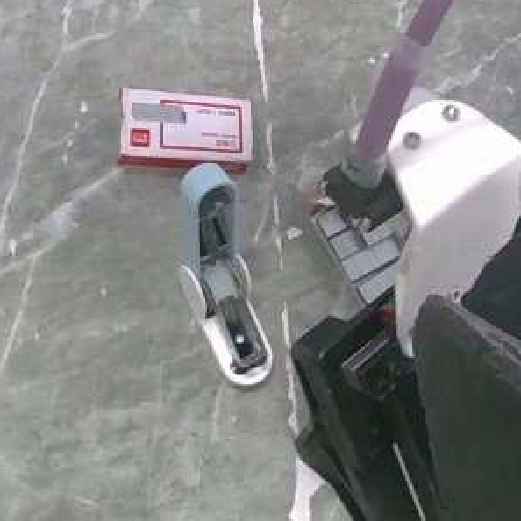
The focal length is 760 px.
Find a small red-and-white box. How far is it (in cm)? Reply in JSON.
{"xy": [186, 128], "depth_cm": 39.0}
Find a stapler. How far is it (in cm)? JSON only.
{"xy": [220, 288], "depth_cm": 36.9}
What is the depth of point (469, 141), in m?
0.241
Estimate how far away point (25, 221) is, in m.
0.372
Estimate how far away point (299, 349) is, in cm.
25.9
